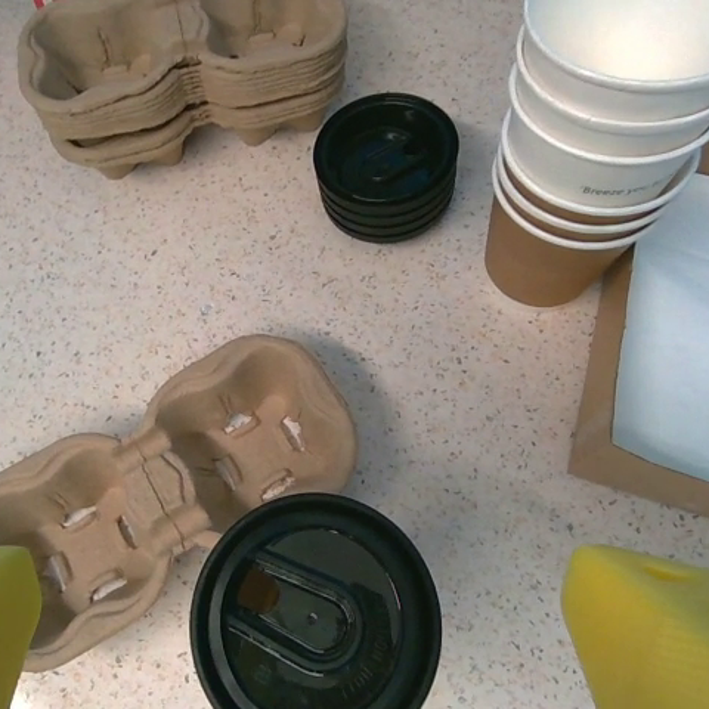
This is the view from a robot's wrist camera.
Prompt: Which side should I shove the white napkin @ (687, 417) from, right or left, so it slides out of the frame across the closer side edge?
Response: Left

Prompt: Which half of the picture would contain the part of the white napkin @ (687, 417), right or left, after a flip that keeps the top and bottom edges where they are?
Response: Left

